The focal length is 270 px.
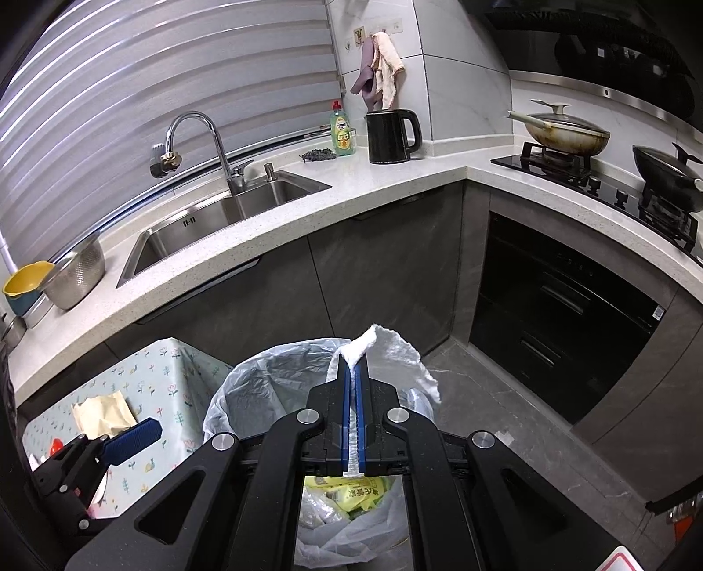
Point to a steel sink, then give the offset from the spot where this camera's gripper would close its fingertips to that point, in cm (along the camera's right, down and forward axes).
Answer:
(210, 223), offset (-49.3, -28.4, 69.9)

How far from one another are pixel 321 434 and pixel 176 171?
1077 mm

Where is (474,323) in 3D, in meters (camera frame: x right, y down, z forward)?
(0.478, 0.109, 0.996)

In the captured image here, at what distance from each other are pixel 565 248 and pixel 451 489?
0.720 meters

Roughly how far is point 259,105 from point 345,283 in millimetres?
795

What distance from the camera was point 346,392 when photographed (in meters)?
0.096

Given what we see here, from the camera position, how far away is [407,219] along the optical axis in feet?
2.211

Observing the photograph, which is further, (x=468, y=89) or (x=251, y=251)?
(x=468, y=89)

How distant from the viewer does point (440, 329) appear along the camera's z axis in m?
1.062

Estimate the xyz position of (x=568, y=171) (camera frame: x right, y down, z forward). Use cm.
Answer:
(65.9, -38.0, 57.1)

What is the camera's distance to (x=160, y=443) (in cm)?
23.5

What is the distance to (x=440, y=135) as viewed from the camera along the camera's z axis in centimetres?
73.8

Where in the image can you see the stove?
(605, 181)

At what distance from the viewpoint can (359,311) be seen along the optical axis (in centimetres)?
74.3

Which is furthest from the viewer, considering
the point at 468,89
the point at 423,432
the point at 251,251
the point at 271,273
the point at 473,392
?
the point at 473,392

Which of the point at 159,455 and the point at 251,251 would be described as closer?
the point at 159,455

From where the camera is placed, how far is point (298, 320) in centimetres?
64.2

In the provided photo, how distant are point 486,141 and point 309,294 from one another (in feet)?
2.904

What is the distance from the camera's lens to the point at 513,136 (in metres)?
0.927
